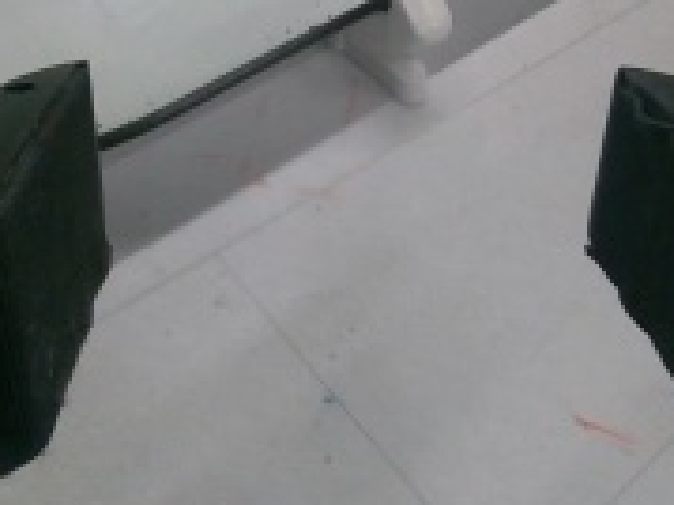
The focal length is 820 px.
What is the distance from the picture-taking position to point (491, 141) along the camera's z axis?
8.51 inches

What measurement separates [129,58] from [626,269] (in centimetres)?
10.6

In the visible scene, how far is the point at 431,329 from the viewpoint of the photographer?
18.2 cm

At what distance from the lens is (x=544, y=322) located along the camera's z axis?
0.187m

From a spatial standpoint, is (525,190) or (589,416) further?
(525,190)

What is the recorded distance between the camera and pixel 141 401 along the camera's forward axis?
0.533 feet

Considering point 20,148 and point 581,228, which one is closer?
point 20,148

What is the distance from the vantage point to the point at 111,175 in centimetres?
19.3

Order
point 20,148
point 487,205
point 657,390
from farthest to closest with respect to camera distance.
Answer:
point 487,205, point 657,390, point 20,148

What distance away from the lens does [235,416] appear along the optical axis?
0.538 ft

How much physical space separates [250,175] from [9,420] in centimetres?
12.1

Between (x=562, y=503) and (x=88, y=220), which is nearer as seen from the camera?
(x=88, y=220)

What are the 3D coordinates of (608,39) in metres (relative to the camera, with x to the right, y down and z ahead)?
(0.082, -0.065, 0.247)

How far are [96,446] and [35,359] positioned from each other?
0.078m

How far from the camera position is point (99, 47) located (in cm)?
15.9

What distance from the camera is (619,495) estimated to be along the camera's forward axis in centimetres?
16.7

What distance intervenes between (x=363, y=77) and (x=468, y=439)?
10.3cm

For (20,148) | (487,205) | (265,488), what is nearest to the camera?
(20,148)

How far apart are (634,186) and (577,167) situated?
0.116 meters

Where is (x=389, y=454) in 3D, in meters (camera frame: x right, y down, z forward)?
(0.010, 0.039, 0.165)

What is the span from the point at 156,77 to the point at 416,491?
0.320 ft

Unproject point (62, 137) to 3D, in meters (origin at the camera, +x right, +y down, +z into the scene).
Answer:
(-0.033, -0.014, 0.096)

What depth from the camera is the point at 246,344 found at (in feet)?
0.568
